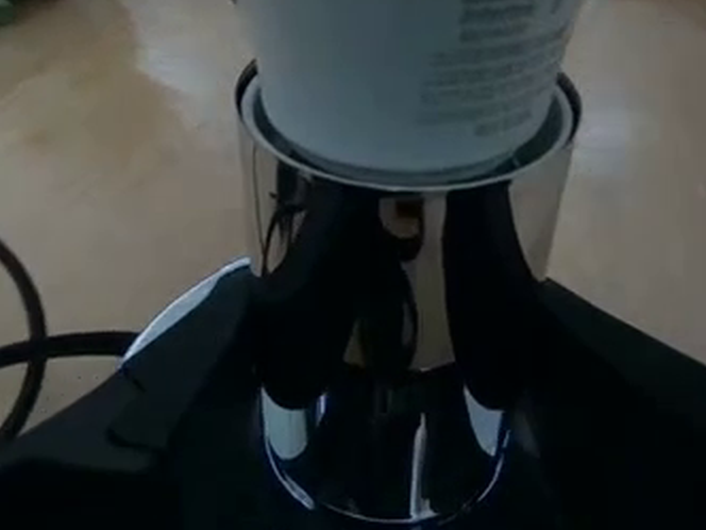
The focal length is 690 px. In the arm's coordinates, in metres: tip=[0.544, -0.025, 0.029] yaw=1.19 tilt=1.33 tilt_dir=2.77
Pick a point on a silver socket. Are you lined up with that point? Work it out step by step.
Silver socket: at (383, 258)
Going straight down, the gripper lands at: (377, 476)
Gap right in the picture ≈ -0.003 m
Gap up in the picture ≈ -0.019 m, after correcting for the viewing angle (in raw pixels, the point is above the landing spot)
Picture right, in the arm's axes = (cos(yaw), sin(yaw)) = (cos(1.19), sin(1.19)) = (0.372, 0.928)
Picture up, in the arm's axes = (-sin(yaw), cos(yaw)) = (-0.928, 0.372)
Move = gap right × picture right + gap up × picture up = -0.003 × (0.372, 0.928) + (-0.019) × (-0.928, 0.372) = (0.017, -0.010) m
Target = tip + move = (0.544, -0.025) + (0.017, -0.010) = (0.561, -0.035) m
Length of the move = √(0.017² + (-0.010)²) = 0.01972 m
Lined up (within 0.02 m)? 0.01972 < 0.02, so yes
